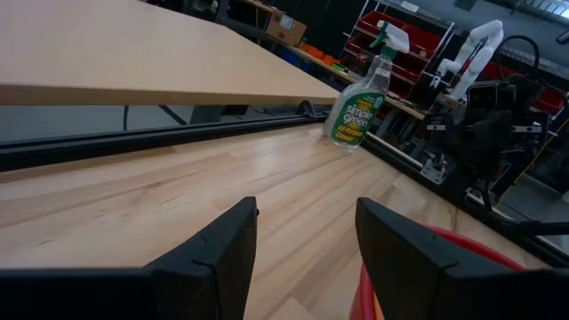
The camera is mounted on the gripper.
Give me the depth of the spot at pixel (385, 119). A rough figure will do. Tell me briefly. In camera coordinates, the spot at pixel (385, 119) has a depth of 366 centimetres.
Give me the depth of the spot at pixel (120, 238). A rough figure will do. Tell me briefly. In camera coordinates, the spot at pixel (120, 238) has a depth of 24 centimetres.
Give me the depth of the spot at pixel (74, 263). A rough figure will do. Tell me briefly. In camera coordinates, the spot at pixel (74, 263) has a depth of 21 centimetres.
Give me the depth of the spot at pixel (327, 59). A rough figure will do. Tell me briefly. In camera coordinates, the spot at pixel (327, 59) has a depth of 315 centimetres.
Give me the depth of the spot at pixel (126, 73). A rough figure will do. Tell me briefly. In camera coordinates, the spot at pixel (126, 73) has a depth of 45 centimetres.
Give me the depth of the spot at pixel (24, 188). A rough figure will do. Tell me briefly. In camera coordinates, the spot at pixel (24, 188) has a depth of 25 centimetres.
